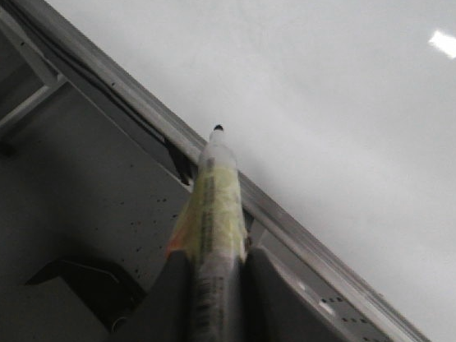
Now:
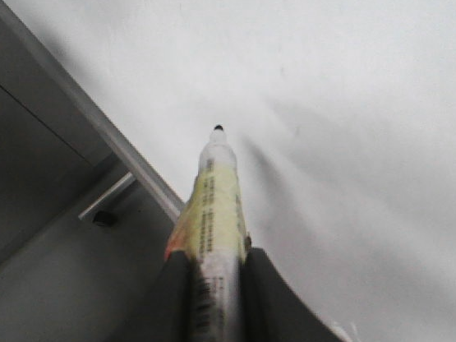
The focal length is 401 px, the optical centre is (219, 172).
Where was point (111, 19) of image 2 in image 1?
out of view
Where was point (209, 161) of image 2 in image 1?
moved
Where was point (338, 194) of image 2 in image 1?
[246, 25]
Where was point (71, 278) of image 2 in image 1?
out of view
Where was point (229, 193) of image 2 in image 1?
moved
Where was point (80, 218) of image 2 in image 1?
out of view
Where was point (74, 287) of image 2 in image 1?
out of view
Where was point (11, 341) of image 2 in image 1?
out of view
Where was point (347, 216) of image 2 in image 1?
[253, 43]
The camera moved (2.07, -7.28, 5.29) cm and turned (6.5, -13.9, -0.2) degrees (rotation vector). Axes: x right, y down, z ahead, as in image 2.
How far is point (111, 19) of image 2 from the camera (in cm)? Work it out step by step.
Match in image 1: out of view, so can't triangulate
Depth ≈ 29.6 cm
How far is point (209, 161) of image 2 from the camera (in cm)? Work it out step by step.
Match in image 1: it moved, so can't triangulate
Depth ≈ 15.2 cm
